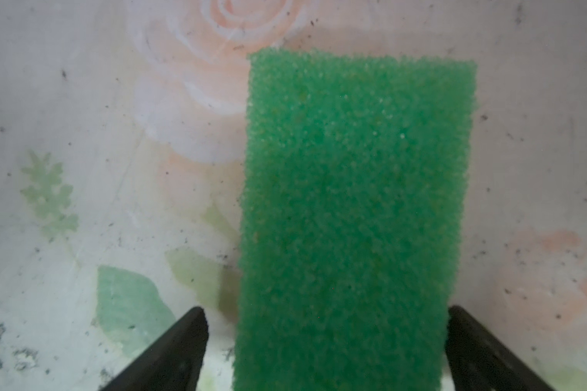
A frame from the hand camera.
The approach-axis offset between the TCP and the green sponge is 0.5 inches.
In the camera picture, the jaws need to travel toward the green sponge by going up.
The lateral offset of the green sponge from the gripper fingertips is 0.4 inches right.
